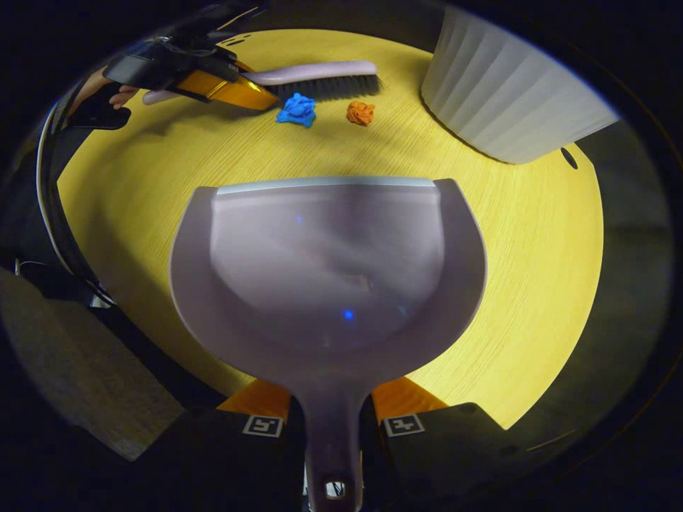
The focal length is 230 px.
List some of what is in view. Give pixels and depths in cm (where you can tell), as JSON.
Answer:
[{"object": "orange wad", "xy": [360, 112], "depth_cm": 19.4}, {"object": "lilac dustpan", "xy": [329, 269], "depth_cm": 16.7}, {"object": "bin", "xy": [507, 99]}, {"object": "broom", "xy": [318, 76]}, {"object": "blue wad", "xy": [297, 111], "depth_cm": 19.3}, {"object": "floor", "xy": [80, 397]}]

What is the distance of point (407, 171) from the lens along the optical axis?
20.4 centimetres

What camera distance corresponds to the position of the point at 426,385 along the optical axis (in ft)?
0.585

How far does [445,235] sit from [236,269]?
166 millimetres

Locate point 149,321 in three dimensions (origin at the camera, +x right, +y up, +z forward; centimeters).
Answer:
(-21.2, -8.1, 17.5)

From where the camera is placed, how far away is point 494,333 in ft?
0.607

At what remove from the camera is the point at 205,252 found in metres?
0.156

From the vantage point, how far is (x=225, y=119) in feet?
0.675

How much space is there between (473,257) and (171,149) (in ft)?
1.141

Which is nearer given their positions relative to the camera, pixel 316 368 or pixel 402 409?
pixel 402 409

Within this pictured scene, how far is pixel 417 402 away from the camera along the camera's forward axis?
0.082m

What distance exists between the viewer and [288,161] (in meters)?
0.198

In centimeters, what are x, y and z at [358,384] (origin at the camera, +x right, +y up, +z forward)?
(1.0, -7.7, 10.3)

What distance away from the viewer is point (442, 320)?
13.0 centimetres

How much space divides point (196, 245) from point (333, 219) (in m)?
0.109

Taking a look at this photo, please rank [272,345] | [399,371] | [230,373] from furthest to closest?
[230,373] → [272,345] → [399,371]

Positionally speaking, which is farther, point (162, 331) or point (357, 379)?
point (162, 331)
